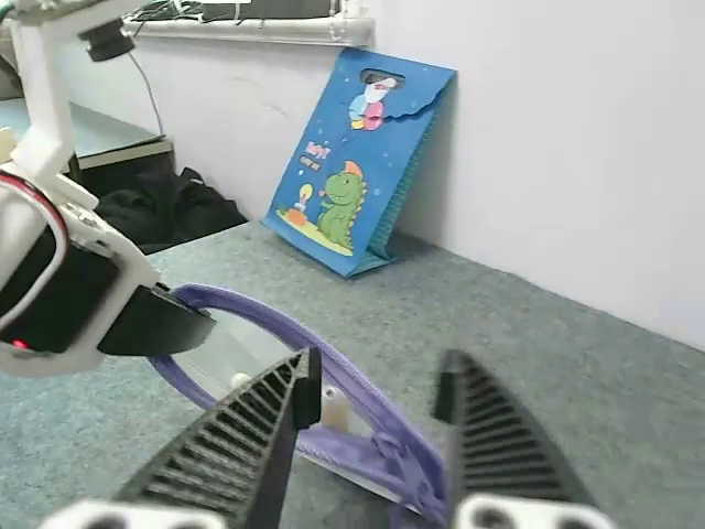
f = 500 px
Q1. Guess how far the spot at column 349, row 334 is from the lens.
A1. Looks like 495 millimeters.

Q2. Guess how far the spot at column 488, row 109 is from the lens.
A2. Looks like 542 millimeters.

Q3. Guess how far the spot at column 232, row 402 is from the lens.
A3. Looks like 105 millimeters.

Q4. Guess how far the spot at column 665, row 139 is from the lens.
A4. Looks like 429 millimeters.

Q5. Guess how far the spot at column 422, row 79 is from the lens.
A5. Looks like 576 millimeters.

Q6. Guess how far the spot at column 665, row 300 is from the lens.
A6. Looks like 474 millimeters.

